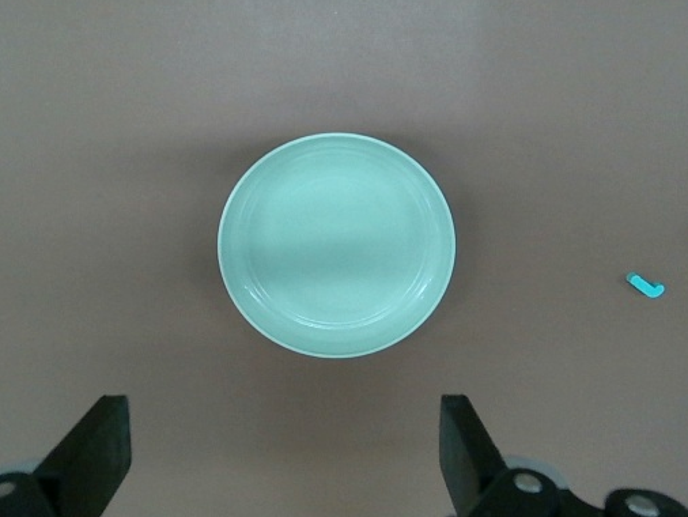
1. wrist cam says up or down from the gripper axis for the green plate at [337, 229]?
up
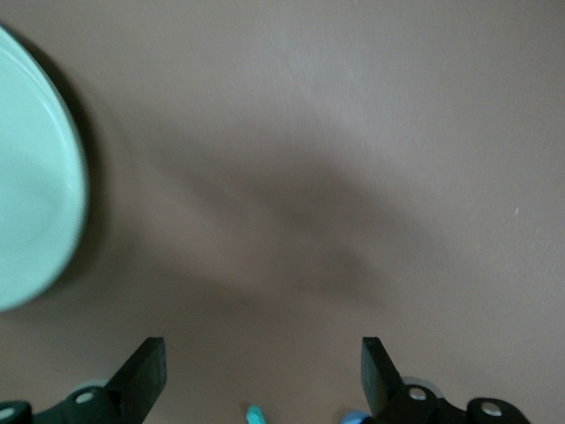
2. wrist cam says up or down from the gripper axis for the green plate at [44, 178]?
up
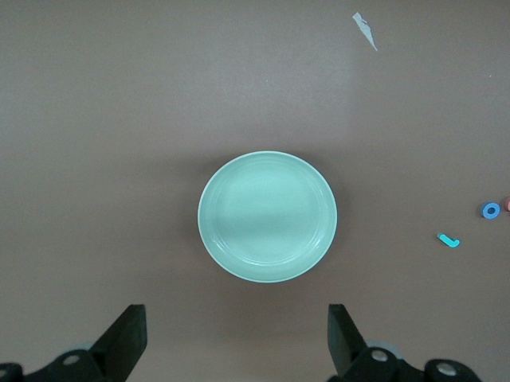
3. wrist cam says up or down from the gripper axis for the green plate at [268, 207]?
up
